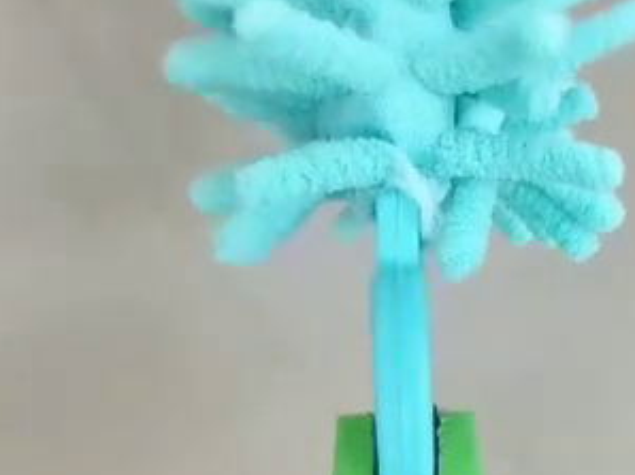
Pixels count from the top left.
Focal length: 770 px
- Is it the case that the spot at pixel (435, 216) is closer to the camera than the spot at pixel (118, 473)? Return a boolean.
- True
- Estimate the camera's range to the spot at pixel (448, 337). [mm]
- ~415 mm
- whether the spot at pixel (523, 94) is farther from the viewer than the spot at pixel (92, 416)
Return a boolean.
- False
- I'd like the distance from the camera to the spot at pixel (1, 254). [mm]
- ~349 mm
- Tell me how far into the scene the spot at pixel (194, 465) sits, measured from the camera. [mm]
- ~382 mm
